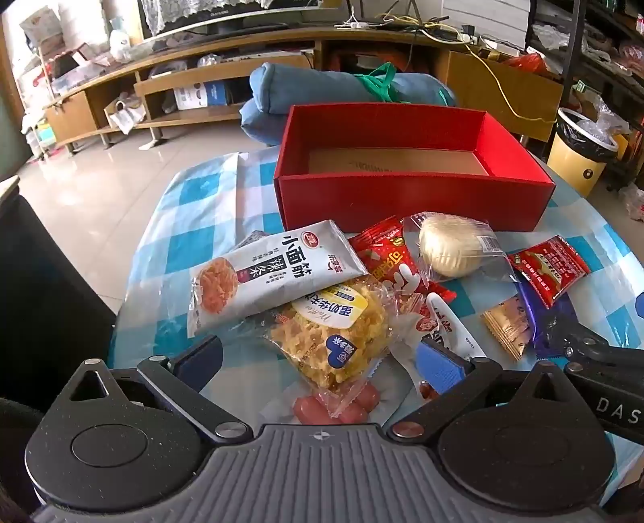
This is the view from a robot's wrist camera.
proximity winner the surface at (460, 49) vs the white spicy-strip packet at (274, 274): The white spicy-strip packet at (274, 274).
the red packet at (548, 270) distance to camera: 0.222 m.
depth reading for the gold wafer packet at (507, 330): 0.210 m.
the blue rolled cushion at (322, 89) depth from viewpoint: 0.387 m.
the yellow noodle snack bag at (334, 338) camera distance: 0.181 m.
camera range to the wrapped pale bun at (451, 250): 0.223 m.
the red-and-white packet at (387, 262) z-depth: 0.242 m.
